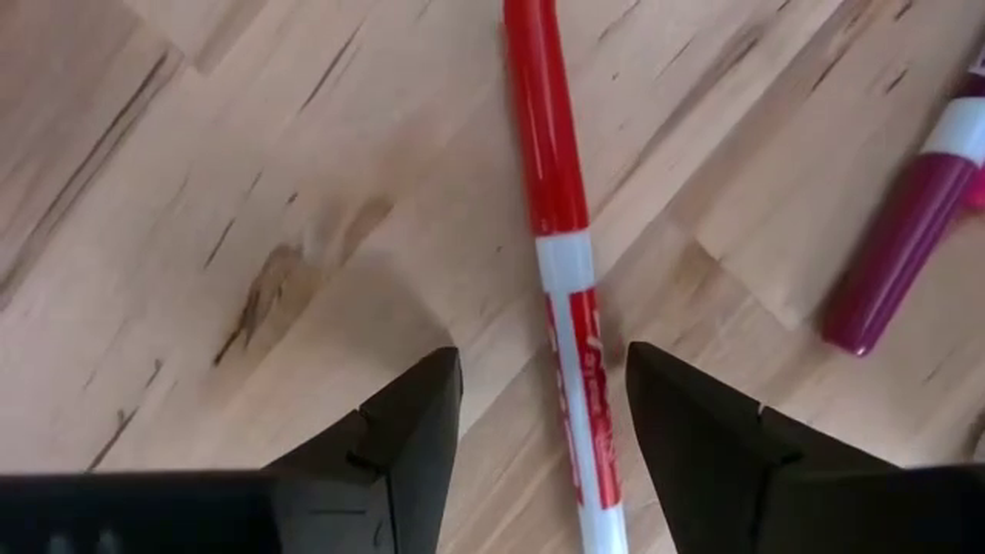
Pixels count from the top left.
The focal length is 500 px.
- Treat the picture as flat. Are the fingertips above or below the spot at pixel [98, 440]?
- above
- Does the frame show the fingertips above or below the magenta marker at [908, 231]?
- below
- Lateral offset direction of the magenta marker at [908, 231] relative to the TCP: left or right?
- right
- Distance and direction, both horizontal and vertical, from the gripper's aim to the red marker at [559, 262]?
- right by 0.1 cm, then up by 2.3 cm
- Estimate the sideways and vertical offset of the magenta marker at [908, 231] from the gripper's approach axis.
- right by 7.7 cm, then up by 2.8 cm
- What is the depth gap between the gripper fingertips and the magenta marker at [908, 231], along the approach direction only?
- approximately 0.9 cm
